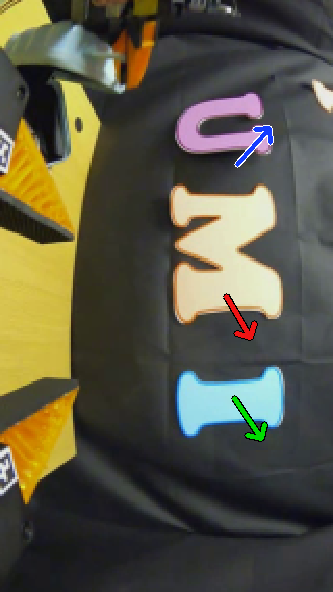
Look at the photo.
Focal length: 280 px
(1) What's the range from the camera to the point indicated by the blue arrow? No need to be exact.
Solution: Approximately 72 centimetres.
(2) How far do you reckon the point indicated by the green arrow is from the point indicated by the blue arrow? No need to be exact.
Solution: Approximately 95 centimetres.
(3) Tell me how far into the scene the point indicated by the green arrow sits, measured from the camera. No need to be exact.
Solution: Approximately 62 centimetres.
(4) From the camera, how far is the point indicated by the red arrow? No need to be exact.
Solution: Approximately 67 centimetres.
